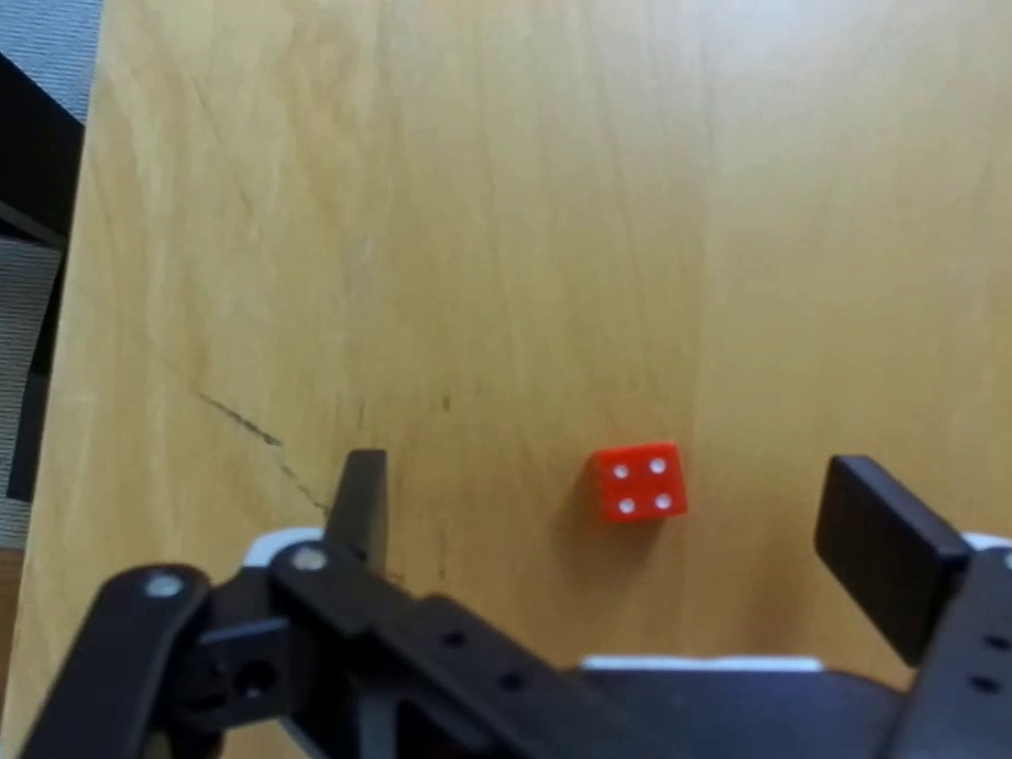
the small red dice aperture needed (mm): 17
the small red dice distance to camera (mm): 162
